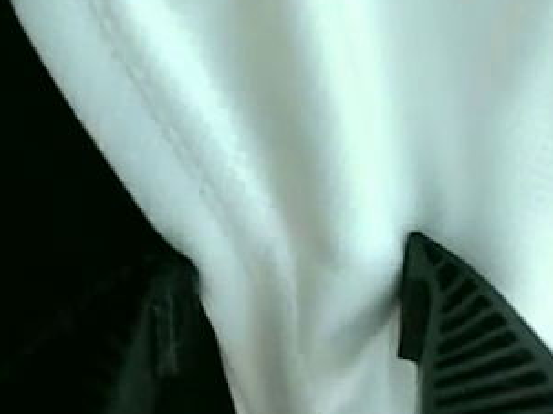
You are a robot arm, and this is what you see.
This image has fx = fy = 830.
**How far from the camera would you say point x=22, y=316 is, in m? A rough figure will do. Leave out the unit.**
0.12

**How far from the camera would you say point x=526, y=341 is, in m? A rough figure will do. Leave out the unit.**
0.10

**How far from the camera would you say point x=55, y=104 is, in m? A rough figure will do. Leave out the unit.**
0.10

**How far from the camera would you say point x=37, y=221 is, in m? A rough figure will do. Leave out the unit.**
0.11

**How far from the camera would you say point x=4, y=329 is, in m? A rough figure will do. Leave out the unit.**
0.12

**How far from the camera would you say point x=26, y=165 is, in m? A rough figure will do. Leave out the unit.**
0.10

